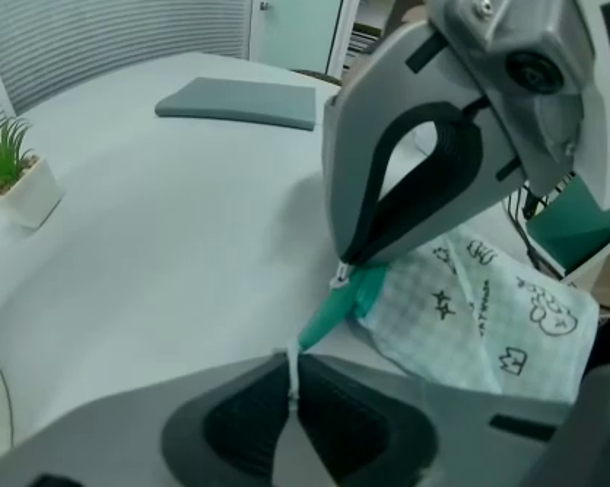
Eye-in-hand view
I want to know how far the spot at pixel [380, 118] is from the camera. (in millimetres) Roughly is fine. 72 mm
I want to know how far the pouch seen at [488, 309] is from the camera. (in millimetres) Roughly is fine. 117 mm
I want to know how far the spot at pixel [437, 327] is from the camera. (in millimetres) Roughly is fine. 106 mm
I want to know how far the spot at pixel [349, 204] is from the camera. (in millimetres) Roughly is fine. 98 mm
I want to know how far the spot at pixel [286, 321] is from the camera. (in millimetres) Roughly is fine. 119 mm
